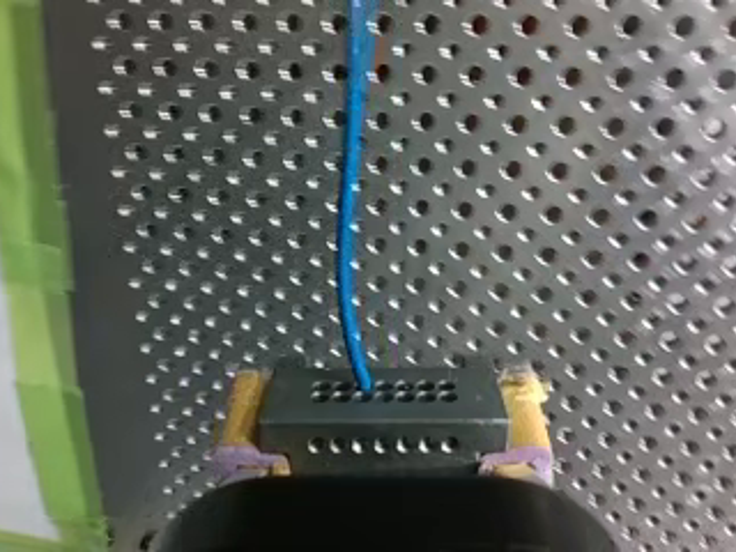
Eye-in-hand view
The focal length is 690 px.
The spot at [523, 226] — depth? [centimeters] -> 31.4 centimetres
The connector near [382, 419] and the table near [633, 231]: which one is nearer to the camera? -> The connector
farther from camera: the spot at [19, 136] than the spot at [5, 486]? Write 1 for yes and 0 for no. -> 0
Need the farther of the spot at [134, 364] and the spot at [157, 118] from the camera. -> The spot at [134, 364]
